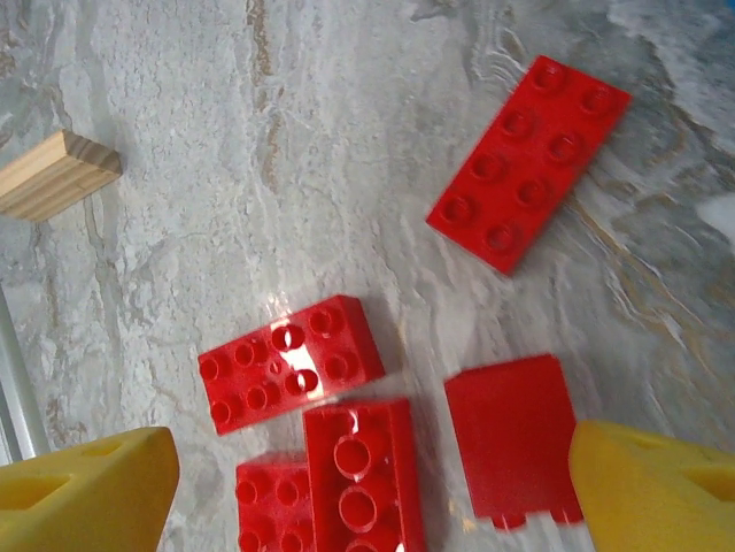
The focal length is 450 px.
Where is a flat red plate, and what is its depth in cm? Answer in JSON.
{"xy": [528, 161], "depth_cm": 13.8}
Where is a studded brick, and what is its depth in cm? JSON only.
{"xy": [289, 362], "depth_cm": 15.8}
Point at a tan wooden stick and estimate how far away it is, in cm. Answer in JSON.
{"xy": [52, 173], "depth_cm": 20.4}
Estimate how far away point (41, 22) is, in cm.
25.7
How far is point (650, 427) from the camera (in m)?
0.135
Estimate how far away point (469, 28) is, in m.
0.169
